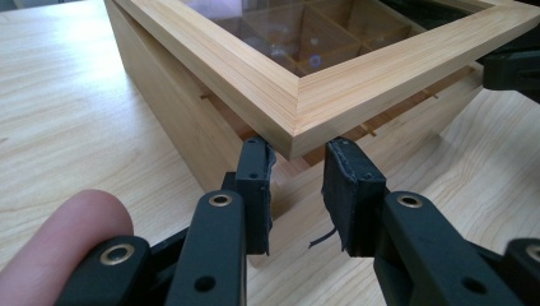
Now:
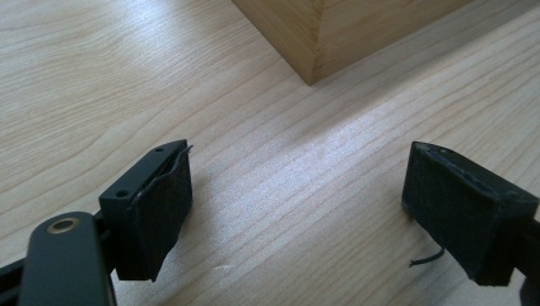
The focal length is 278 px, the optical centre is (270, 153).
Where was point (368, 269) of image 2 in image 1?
out of view
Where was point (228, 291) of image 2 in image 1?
out of view
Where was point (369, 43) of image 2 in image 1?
[296, 235]
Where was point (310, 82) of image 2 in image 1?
[255, 266]
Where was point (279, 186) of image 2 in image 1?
out of view
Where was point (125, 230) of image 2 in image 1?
on the gripper
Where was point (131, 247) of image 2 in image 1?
on the gripper
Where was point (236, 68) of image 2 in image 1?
hidden
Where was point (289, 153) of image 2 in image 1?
out of view
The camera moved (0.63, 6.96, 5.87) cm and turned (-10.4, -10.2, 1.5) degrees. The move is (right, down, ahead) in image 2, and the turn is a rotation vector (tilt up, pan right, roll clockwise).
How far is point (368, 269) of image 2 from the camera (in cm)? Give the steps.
Match in image 1: out of view, so can't triangulate
Estimated depth ≈ 9.2 cm
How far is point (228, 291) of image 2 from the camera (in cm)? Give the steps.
Match in image 1: out of view, so can't triangulate
Estimated depth ≈ 8.9 cm
